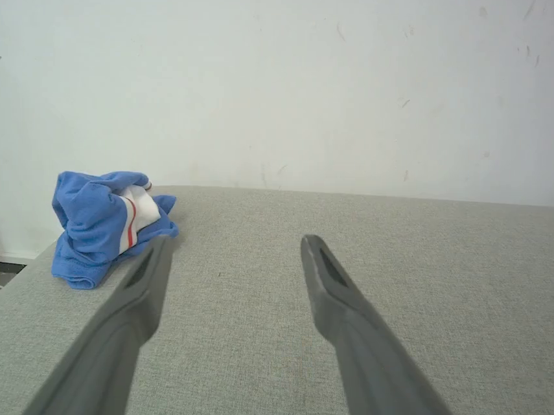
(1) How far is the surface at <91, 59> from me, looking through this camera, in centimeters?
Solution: Around 56.5 centimeters
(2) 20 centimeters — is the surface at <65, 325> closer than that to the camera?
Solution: No
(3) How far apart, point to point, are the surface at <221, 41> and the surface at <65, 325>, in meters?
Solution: Around 0.480 meters
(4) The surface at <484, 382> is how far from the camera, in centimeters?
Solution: Around 23.2 centimeters
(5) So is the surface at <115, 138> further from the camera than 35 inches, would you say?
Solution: No
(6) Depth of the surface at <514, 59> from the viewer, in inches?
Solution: Around 19.9 inches
